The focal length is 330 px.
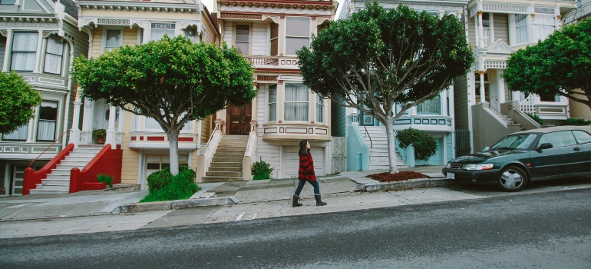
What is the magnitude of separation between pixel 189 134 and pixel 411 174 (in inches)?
407

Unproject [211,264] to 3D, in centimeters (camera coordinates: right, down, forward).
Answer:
(-107, 165, 418)

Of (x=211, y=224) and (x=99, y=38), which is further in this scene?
(x=99, y=38)

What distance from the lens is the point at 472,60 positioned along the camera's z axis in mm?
10625

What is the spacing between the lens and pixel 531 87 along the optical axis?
13609mm

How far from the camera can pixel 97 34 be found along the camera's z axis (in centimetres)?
1661

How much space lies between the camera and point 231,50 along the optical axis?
34.3 feet

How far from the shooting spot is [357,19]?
33.3 ft

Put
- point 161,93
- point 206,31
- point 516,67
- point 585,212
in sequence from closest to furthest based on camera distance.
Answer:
point 585,212, point 161,93, point 516,67, point 206,31

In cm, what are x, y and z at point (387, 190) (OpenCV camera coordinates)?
(269, 163, 966)

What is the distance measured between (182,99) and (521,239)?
8861mm

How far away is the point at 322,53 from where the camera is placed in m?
10.9

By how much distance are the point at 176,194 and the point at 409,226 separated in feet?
21.7

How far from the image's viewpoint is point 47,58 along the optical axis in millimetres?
16172

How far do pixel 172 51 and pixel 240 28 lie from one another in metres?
9.63

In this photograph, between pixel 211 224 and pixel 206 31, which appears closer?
pixel 211 224

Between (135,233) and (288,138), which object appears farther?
(288,138)

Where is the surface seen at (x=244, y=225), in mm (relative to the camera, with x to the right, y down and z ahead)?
(-971, 1730, 6258)

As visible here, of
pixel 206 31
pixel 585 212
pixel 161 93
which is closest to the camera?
pixel 585 212

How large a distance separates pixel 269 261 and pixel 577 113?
22581 mm

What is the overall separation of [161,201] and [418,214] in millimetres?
6631

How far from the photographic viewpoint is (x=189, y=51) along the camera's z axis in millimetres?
9250

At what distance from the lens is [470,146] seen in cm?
1814
